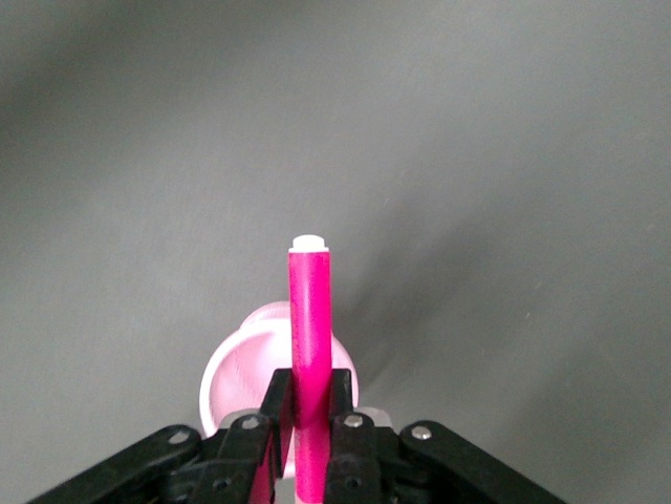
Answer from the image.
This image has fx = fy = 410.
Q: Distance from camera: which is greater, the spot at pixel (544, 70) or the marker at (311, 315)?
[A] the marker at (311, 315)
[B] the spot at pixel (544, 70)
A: [B]
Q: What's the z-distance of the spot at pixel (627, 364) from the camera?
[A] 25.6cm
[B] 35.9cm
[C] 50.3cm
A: [B]
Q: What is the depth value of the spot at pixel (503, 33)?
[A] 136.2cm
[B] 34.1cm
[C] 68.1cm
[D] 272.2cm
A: [B]
